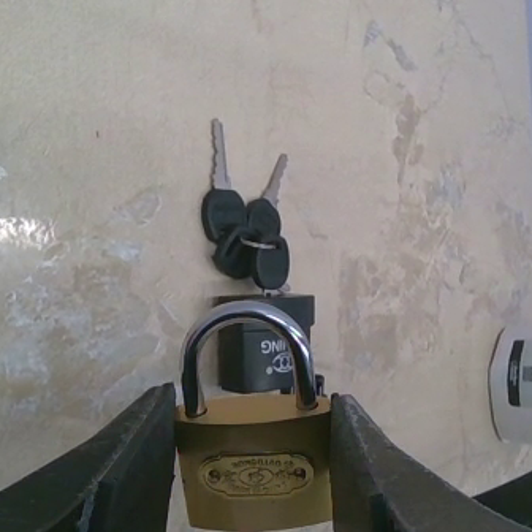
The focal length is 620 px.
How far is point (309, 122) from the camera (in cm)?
37.6
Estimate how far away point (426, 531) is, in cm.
7.0
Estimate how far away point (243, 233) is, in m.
0.31
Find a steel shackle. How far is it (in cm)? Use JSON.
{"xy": [241, 312], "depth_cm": 14.3}
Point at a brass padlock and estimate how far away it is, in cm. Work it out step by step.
Position in the image: (252, 452)
Edges: (250, 301), (254, 531)
Apparent span = sqrt((254 - 250)^2 + (531 - 301)^2) = 230 px
Physical span: about 5.7 cm
Distance = focal length * physical span / apparent span = 620 * 5.7 / 230 = 15.4 cm
